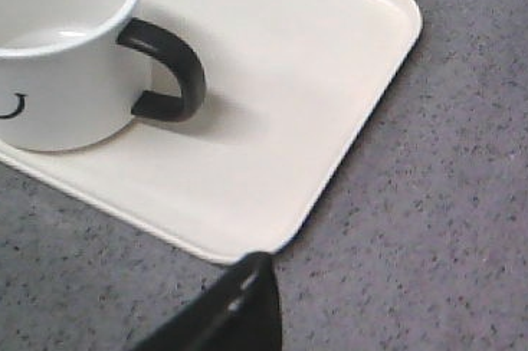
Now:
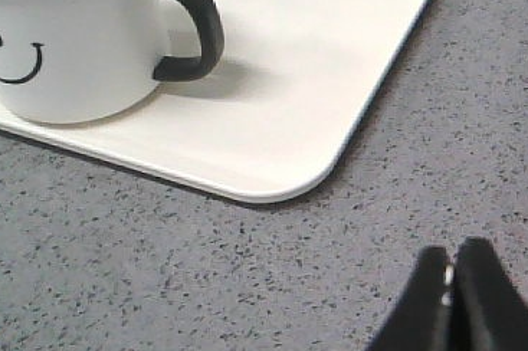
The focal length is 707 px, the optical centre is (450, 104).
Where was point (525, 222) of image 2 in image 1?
[467, 308]
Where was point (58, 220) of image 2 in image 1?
[29, 256]
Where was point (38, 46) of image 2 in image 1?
[21, 96]
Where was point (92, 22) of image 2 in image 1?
[79, 76]
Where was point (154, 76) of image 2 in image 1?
[133, 112]
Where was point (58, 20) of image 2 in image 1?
[45, 76]
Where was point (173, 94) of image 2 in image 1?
[150, 125]
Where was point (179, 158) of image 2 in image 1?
[150, 201]
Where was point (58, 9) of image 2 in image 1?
[47, 68]
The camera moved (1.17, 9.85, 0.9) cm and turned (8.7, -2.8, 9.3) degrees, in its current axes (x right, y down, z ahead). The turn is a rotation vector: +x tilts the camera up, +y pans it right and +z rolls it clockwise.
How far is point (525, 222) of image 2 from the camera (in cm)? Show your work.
In image 1: (467, 308)
Lens distortion: small
With the camera's turn undone = (467, 308) rotated by (-8.7, 2.8, -9.3) degrees = (547, 422)
Shift in y = 422 - 222 = 200 px
Pixels from centre = 422 - 104 = 318 px
Depth = (focal length * move down - pixels from centre * move ahead) / shift = (707 * 9.85 - 318 * 0.9) / 200 = (6963.95 - 286.2) / 200 = 6677.75 / 200 = 33.4 cm
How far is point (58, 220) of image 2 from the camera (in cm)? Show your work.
In image 1: (29, 256)
Lens distortion: small
With the camera's turn undone = (29, 256) rotated by (-8.7, 2.8, -9.3) degrees = (93, 433)
Shift in y = 433 - 220 = 213 px
Pixels from centre = 433 - 104 = 329 px
Depth = (focal length * move down - pixels from centre * move ahead) / shift = (707 * 9.85 - 329 * 0.9) / 213 = (6963.95 - 296.1) / 213 = 6667.85 / 213 = 31.3 cm
